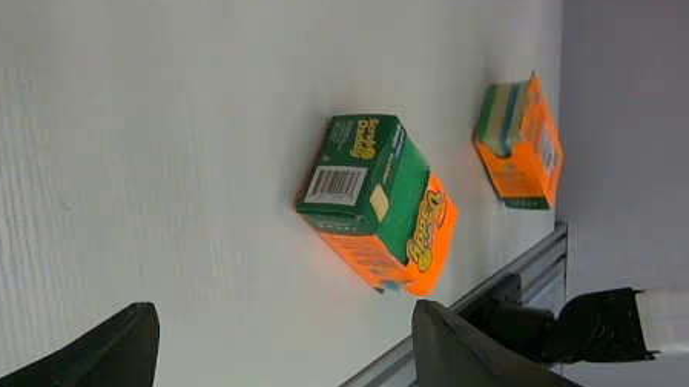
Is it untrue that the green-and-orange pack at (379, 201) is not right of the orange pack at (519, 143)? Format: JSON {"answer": "no"}
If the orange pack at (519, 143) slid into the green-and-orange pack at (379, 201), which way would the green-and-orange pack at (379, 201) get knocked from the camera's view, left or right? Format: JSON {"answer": "left"}
